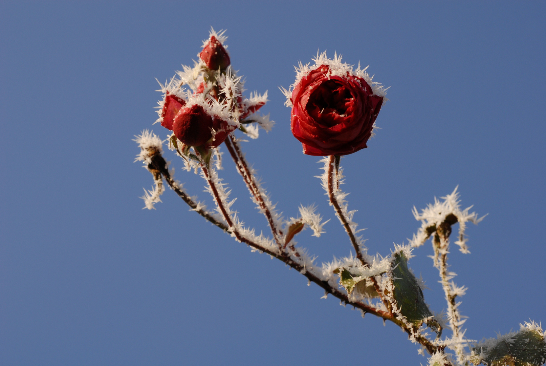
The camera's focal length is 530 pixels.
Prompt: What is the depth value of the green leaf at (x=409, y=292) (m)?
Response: Its depth is about 0.311 m.

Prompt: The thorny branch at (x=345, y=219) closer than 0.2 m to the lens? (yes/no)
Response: No.

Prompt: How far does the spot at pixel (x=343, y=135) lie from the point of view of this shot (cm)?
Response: Around 27.4 cm.

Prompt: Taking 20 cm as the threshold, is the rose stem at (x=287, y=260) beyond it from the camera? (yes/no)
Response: Yes.

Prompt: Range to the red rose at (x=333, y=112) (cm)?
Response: It's 27.8 cm away.

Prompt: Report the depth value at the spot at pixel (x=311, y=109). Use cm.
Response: Depth: 28.0 cm.

